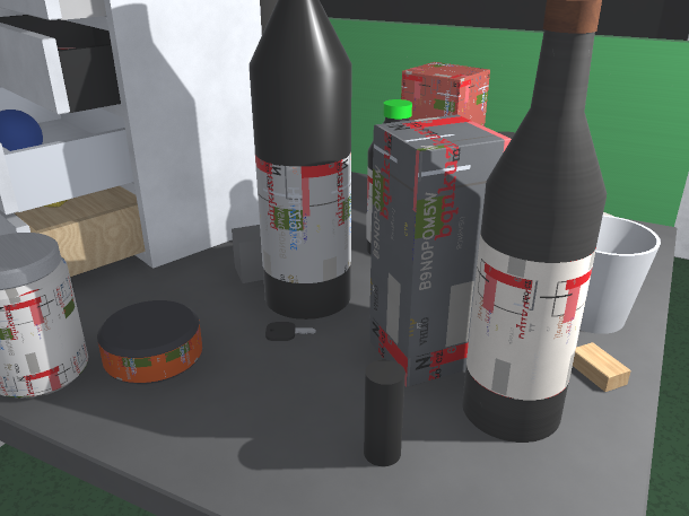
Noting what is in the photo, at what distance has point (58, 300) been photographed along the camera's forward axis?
49.6cm

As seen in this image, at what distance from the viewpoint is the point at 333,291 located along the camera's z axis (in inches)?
24.22

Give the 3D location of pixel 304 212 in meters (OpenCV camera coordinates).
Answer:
(-0.036, -0.040, 0.567)

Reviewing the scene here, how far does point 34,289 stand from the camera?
1.564 feet

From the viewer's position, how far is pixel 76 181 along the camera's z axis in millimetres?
638

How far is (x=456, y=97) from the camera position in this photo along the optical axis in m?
0.691

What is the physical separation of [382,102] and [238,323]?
741mm

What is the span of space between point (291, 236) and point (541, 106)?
0.870 feet

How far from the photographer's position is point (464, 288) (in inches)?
19.87

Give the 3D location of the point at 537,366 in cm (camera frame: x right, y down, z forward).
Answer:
(13.2, 7.4, 43.9)

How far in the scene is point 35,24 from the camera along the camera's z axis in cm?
83.0

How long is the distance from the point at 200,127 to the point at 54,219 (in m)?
0.245

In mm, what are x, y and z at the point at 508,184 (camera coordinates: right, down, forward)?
(102, -46, 398)

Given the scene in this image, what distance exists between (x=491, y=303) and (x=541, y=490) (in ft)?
0.428

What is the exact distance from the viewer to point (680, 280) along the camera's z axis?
85.32 inches

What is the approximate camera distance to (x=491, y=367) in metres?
0.453

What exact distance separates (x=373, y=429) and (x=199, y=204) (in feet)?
1.263
